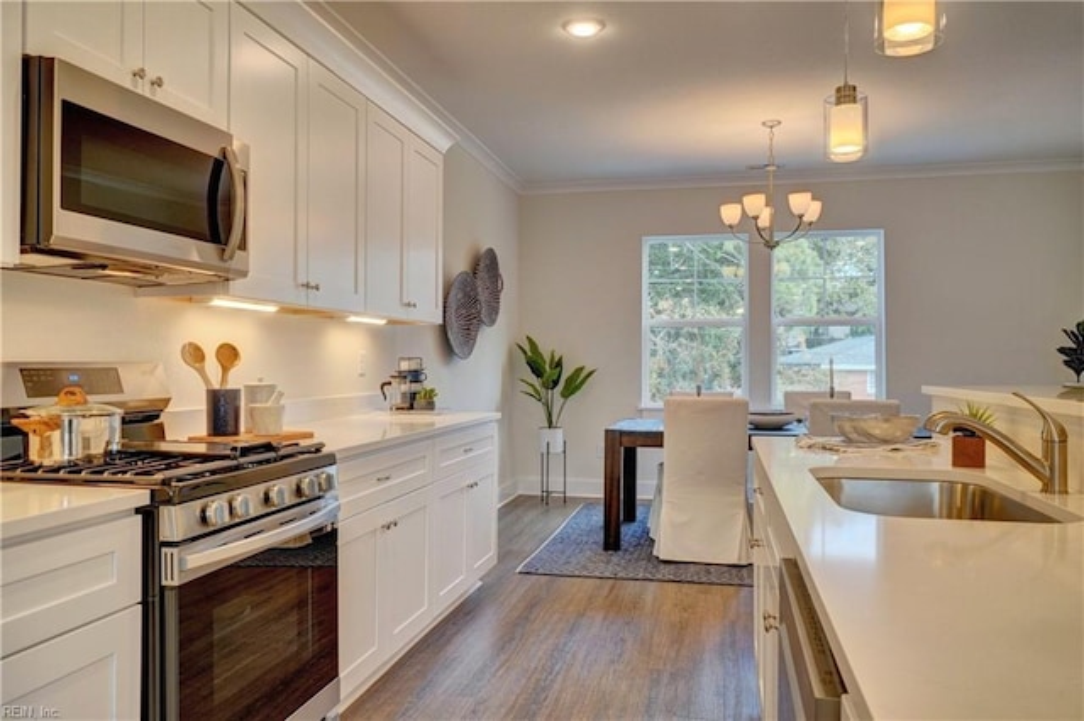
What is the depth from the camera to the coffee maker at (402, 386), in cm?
390.8
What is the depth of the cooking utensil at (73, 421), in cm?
186.5
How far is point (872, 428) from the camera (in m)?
2.43
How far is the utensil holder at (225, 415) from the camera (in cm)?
235.2
